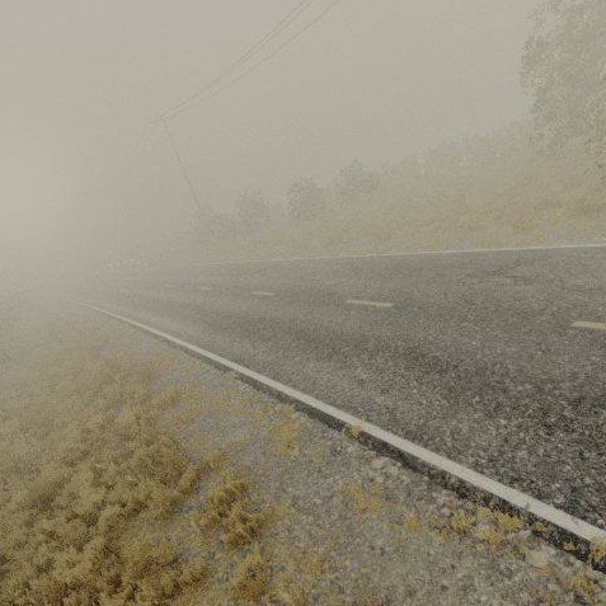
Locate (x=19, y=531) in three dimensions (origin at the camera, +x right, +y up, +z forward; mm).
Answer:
(-5358, -4320, 7224)

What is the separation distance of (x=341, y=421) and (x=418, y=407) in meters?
1.37

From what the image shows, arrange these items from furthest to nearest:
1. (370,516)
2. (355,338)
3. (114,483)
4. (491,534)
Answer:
(355,338), (114,483), (370,516), (491,534)

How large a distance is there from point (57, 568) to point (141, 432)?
9.90 ft

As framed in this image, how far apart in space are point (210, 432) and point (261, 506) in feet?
9.29

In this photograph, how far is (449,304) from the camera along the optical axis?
9475 mm

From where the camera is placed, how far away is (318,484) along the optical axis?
20.3 ft

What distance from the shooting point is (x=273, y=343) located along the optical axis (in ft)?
36.8

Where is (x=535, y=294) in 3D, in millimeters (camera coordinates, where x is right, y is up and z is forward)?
(4696, 167, 8552)

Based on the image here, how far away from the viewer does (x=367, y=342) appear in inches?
364

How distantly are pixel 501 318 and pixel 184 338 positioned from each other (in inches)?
418

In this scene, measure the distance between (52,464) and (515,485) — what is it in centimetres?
960

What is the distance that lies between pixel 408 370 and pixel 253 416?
337cm

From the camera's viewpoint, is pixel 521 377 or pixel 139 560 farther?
pixel 521 377

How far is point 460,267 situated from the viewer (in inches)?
446

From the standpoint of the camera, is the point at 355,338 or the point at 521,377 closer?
the point at 521,377

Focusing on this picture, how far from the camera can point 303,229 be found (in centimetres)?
2573

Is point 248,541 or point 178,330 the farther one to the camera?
point 178,330

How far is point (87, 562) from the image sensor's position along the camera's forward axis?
6.04 meters

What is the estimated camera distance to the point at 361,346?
921 centimetres

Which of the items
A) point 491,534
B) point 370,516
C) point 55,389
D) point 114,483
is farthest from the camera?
point 55,389

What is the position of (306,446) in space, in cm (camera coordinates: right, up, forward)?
(5, -254, 711)

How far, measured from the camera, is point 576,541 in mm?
4171
